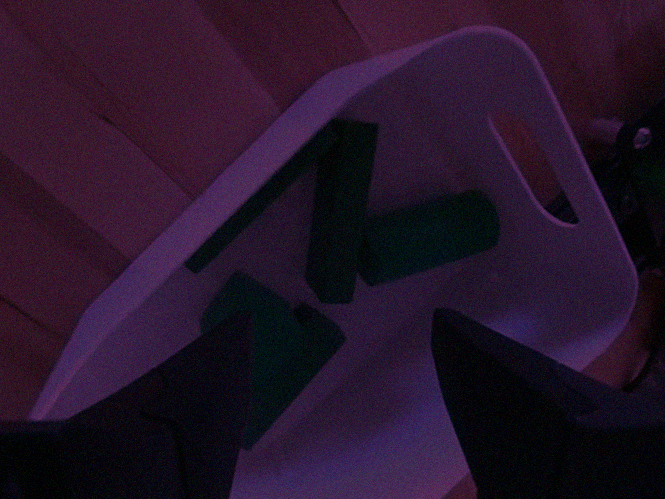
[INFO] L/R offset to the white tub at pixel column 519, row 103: 5.4 cm to the right
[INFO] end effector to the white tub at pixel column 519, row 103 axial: 4.7 cm
